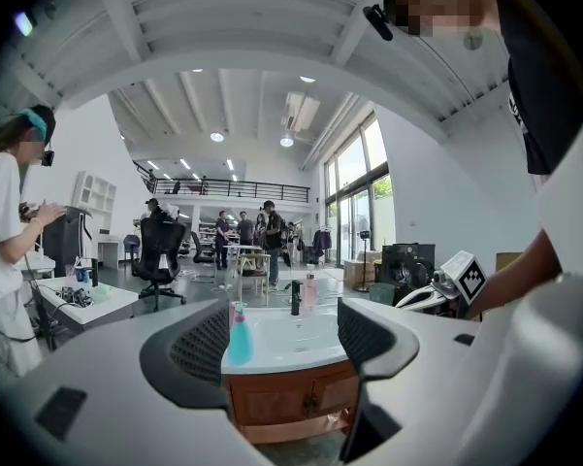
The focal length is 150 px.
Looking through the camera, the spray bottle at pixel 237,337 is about 36 cm away.
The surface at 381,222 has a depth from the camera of 347 cm.
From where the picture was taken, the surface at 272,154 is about 697 cm away.
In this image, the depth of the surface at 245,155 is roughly 670 cm.
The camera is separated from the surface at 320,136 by 509 cm.
